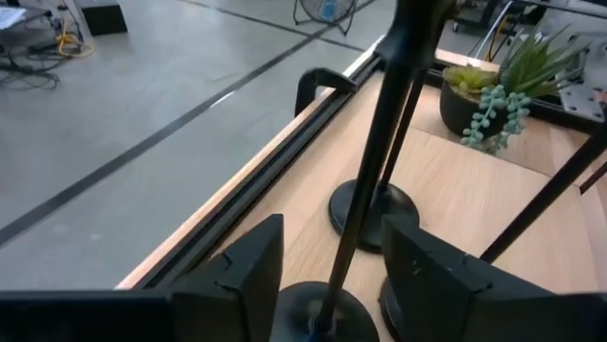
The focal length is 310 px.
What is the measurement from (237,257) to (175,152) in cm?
167.3

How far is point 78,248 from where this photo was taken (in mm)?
1148

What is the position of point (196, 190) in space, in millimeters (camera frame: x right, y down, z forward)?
(-491, 90, 1420)

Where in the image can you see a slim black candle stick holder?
[381,150]

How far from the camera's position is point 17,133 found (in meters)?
1.646

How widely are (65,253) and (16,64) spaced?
1.832 meters

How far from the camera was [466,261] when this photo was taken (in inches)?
2.75

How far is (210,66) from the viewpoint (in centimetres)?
237.0

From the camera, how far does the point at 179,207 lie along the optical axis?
1341 millimetres

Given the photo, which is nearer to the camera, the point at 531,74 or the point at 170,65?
the point at 531,74

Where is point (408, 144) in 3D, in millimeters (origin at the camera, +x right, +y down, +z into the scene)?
(111, -28, 329)

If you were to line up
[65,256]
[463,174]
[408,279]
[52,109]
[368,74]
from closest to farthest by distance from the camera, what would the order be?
[408,279] < [463,174] < [368,74] < [65,256] < [52,109]

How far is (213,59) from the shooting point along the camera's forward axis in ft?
8.114

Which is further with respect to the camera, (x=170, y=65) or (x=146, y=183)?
(x=170, y=65)

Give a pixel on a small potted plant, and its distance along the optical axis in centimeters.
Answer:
[490, 88], 36.8 centimeters

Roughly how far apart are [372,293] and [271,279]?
14.1 centimetres

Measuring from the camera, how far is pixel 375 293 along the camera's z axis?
20.4 cm

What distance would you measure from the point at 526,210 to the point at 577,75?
557 mm

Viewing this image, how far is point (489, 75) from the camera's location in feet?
1.221
